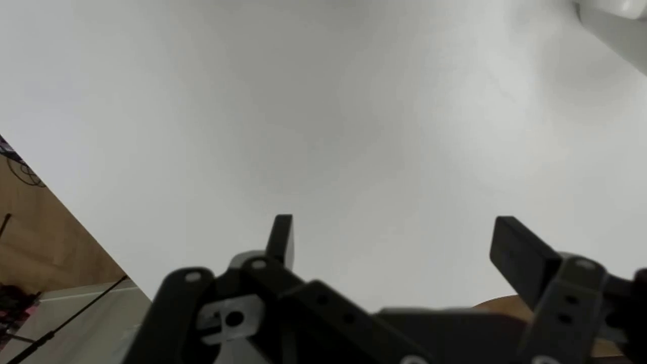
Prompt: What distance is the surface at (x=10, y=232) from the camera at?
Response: 186.5 cm

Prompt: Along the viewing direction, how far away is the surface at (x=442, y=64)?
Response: 33.8 cm

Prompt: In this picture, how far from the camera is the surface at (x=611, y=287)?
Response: 11.3 cm

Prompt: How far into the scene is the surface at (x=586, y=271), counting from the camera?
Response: 11.2 cm

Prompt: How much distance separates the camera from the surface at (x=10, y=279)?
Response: 210.0 cm

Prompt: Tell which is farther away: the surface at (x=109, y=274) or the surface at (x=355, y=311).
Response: the surface at (x=109, y=274)

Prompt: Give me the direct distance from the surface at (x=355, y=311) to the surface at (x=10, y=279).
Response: 273.9 cm

